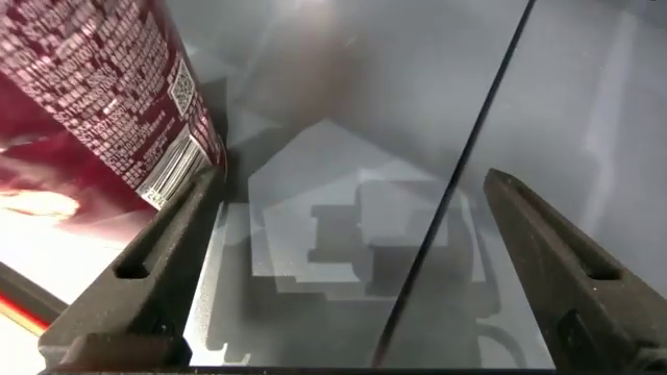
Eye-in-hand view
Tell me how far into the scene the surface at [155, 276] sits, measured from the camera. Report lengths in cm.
7.5cm.

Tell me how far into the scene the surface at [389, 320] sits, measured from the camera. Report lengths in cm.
13.9cm.

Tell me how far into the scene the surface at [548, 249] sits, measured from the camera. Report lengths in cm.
8.5cm.

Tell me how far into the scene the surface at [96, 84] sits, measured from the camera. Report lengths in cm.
7.1cm.

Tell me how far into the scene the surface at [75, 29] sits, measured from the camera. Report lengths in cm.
6.2cm.

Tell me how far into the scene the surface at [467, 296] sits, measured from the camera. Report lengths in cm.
14.7cm.

